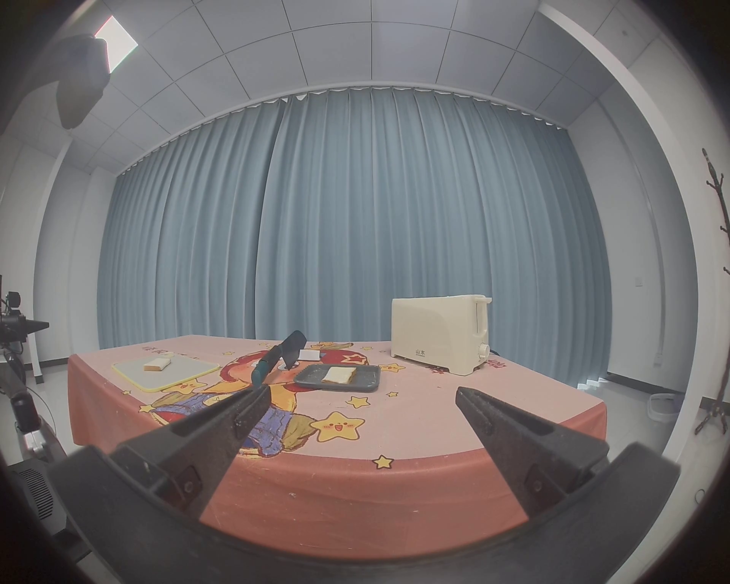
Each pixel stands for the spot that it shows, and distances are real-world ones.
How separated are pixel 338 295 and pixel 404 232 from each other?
58.7cm

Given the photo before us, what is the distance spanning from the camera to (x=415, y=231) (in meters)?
1.25

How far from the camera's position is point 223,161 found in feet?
4.29

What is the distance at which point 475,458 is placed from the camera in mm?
141

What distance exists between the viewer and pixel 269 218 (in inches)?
49.59

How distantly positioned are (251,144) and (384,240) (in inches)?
57.14

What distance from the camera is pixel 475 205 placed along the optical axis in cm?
124.8

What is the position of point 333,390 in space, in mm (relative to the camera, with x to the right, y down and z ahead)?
(-54, 168, 319)

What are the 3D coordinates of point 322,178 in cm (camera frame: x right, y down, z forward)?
(-29.9, -81.4, 128.4)

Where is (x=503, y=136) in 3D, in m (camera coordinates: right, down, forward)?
(1.249, -1.405, 1.257)

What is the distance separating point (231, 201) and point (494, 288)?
204.3 cm

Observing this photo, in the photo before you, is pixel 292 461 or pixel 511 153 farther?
pixel 511 153

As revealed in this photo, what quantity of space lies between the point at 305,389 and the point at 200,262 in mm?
1634

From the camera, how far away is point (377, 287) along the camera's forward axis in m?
1.23

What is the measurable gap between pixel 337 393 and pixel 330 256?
1.04 m

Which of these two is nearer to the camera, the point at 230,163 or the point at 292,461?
the point at 292,461

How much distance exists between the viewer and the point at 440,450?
6.34 inches

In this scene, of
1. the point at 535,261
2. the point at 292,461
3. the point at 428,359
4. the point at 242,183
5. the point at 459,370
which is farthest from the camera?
the point at 242,183

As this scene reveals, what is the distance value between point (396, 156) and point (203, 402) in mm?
1650

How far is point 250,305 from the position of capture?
124.6 cm

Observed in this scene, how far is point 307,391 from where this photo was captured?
0.31m

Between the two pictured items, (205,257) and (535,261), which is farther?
(205,257)

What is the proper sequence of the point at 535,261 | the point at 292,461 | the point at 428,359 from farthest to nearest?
the point at 535,261, the point at 428,359, the point at 292,461
